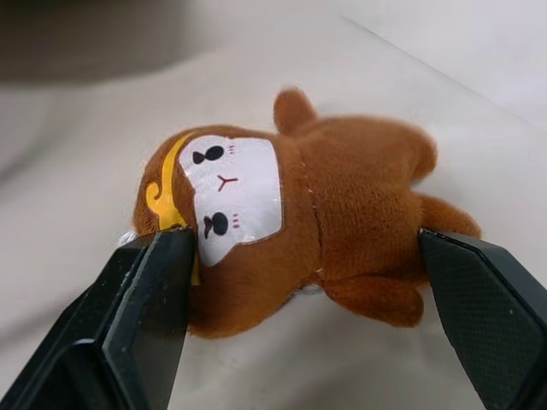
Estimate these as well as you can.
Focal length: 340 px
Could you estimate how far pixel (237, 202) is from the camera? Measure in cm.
approx. 9.3 centimetres
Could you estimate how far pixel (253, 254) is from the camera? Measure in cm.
approx. 8.9 centimetres
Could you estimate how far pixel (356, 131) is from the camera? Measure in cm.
approx. 10.8 centimetres
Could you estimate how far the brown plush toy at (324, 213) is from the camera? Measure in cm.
approx. 9.2 centimetres
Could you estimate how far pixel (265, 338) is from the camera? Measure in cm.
approx. 10.4 centimetres
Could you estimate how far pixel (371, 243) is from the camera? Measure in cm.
approx. 9.5 centimetres
